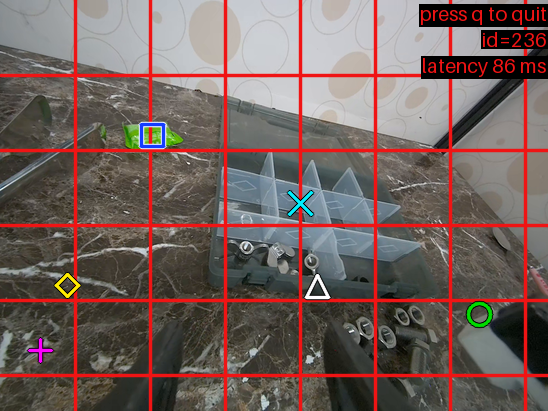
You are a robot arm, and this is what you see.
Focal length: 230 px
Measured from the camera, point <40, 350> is 17.5 centimetres away.
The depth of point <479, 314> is 39.4 centimetres.
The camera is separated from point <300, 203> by 36.0 centimetres.
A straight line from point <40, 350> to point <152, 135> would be 27.2 centimetres long.
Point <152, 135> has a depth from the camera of 34.1 centimetres.
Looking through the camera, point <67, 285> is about 20.8 centimetres away.
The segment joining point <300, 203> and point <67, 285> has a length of 29.6 centimetres.
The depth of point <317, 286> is 26.8 centimetres.
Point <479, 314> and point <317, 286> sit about 30.7 centimetres from each other.
